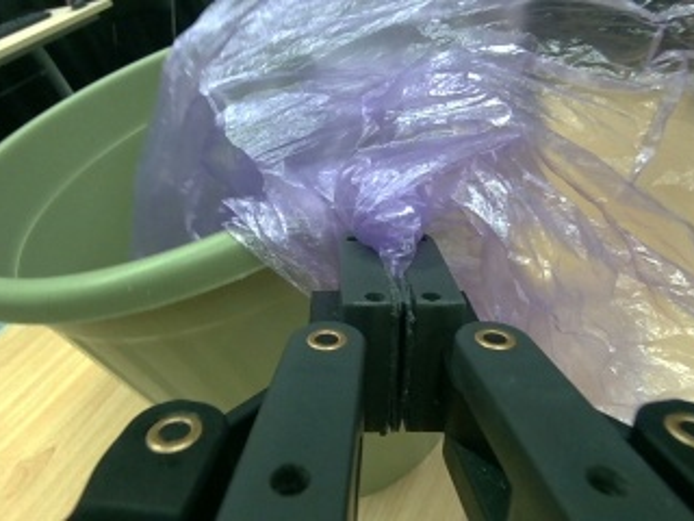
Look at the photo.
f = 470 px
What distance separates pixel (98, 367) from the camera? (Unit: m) approx. 0.379 m
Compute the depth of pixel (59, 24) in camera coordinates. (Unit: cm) approx. 143.3 cm
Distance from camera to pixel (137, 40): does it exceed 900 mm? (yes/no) yes
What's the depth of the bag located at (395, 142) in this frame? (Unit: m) approx. 0.113 m
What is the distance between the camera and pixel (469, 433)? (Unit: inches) approx. 2.9 in
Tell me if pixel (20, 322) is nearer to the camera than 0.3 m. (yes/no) yes
